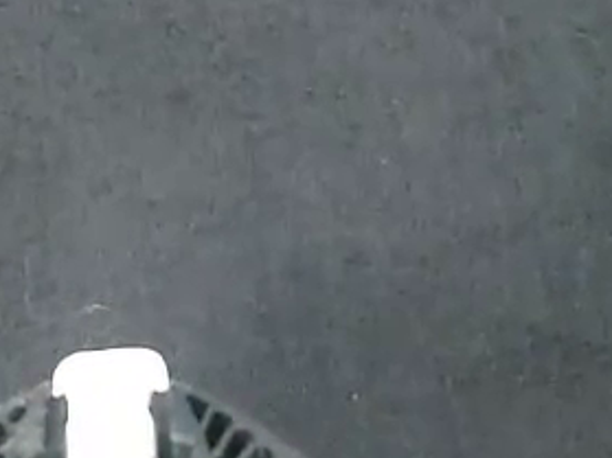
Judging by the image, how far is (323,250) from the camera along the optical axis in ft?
0.684

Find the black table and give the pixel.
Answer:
(549, 101)

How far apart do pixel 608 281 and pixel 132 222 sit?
101 millimetres

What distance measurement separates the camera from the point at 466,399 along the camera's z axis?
0.205 meters

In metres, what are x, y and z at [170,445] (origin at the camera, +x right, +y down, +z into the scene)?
(-0.017, 0.027, 0.120)

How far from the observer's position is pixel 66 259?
19.6 cm

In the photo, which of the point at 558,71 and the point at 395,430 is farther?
the point at 558,71

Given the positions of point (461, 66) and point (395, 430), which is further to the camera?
point (461, 66)

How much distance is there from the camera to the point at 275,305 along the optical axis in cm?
20.3

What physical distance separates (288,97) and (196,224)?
0.117 ft

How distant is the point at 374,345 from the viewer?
20.5cm

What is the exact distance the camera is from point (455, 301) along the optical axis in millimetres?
211

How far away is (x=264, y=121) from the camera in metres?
0.215

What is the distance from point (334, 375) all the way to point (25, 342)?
2.44 inches

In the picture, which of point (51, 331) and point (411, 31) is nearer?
point (51, 331)

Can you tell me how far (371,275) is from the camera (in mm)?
209

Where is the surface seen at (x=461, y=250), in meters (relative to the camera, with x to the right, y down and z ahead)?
(0.032, 0.005, 0.215)

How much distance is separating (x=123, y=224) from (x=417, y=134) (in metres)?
0.067
